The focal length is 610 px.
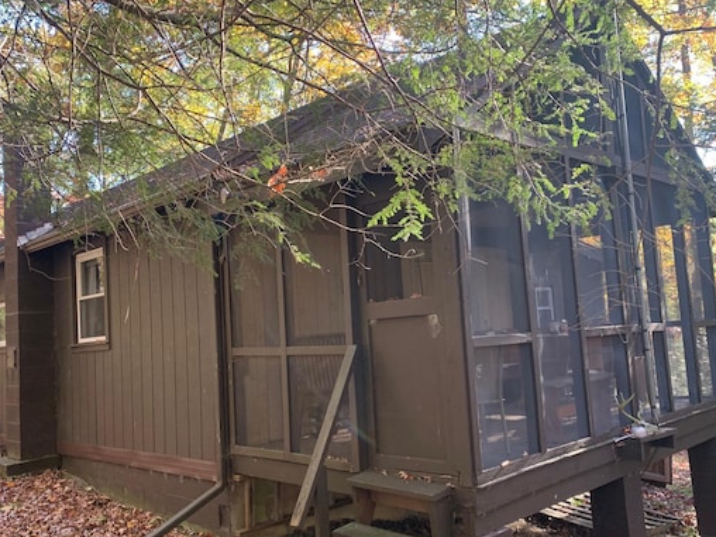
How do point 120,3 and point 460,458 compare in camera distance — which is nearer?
point 120,3

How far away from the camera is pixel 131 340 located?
6.76 metres

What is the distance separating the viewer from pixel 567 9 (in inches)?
138

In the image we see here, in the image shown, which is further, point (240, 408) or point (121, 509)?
point (121, 509)

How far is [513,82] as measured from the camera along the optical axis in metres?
3.60

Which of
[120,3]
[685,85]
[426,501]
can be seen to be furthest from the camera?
[685,85]

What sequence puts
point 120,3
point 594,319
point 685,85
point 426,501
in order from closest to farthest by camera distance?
1. point 120,3
2. point 426,501
3. point 594,319
4. point 685,85

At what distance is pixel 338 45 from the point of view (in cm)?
326

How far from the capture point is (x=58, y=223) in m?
5.28

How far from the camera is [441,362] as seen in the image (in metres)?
4.01

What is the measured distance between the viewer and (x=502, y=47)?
3.56 metres

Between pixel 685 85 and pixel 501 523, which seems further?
pixel 685 85

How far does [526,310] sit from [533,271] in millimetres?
378

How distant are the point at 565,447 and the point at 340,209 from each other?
2453mm

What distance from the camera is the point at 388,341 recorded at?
434 cm

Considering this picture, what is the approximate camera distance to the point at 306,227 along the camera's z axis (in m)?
4.90

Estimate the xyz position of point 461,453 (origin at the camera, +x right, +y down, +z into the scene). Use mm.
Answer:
(648, 1160, 3853)

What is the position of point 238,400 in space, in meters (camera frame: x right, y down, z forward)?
(-1.06, 1.18, 5.38)

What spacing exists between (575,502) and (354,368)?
4.16 metres

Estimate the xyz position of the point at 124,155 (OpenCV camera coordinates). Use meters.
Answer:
(-1.47, -0.71, 3.82)

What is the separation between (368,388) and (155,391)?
119 inches

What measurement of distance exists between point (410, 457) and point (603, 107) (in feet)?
8.27

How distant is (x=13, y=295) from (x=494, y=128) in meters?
6.89
